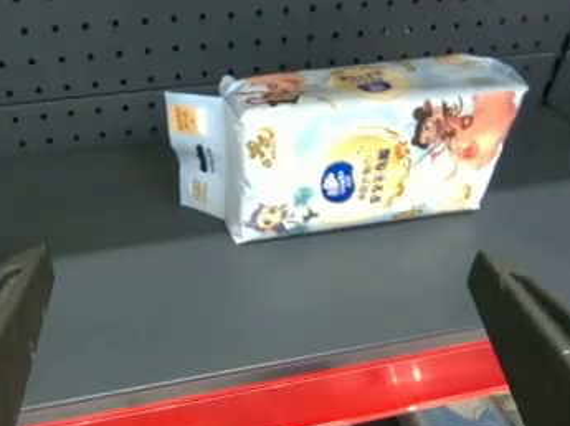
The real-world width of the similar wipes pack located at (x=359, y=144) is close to 11.3cm.
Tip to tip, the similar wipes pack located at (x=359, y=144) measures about 23.9cm.
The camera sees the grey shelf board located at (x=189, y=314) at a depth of 36.1cm.
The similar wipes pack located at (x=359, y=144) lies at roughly 36.3cm from the camera.
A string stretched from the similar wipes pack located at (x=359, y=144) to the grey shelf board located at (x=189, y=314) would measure 16.0cm.
